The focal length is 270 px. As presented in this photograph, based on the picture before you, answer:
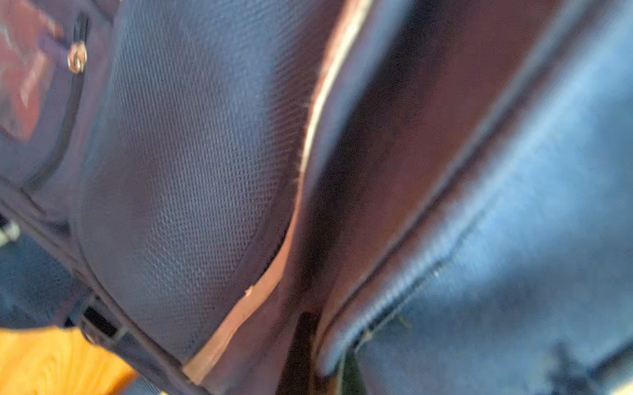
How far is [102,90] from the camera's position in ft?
0.383

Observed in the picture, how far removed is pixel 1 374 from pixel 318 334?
34.2 cm

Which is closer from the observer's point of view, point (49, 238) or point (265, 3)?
point (265, 3)

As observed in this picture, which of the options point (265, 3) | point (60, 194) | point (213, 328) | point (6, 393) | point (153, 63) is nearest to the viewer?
point (265, 3)

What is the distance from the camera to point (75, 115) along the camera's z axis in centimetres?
14.4

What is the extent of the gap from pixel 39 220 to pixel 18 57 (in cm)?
8.7

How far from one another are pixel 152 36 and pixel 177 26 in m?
0.013

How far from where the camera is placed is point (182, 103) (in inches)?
3.84

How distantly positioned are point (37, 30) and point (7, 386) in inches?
11.46

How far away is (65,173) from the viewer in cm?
15.2

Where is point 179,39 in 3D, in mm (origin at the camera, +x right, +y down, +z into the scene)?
(-47, -51, 90)

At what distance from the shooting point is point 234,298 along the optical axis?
12.5 centimetres

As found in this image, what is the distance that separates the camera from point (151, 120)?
108 millimetres

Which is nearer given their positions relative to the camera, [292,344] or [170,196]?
[292,344]

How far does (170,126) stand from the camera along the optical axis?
0.342 feet

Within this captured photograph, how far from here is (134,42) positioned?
9.8cm

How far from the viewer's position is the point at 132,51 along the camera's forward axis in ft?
0.328

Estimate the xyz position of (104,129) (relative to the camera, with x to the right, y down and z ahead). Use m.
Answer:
(-0.097, -0.030, 0.123)

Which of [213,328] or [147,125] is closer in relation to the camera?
[147,125]

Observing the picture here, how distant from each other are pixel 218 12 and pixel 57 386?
0.328m

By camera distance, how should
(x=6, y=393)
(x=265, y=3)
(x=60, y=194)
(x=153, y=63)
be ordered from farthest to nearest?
(x=6, y=393)
(x=60, y=194)
(x=153, y=63)
(x=265, y=3)

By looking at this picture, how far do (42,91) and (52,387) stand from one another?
0.243 metres

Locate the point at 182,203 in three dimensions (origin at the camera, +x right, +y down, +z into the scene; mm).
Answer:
(-57, 2, 117)
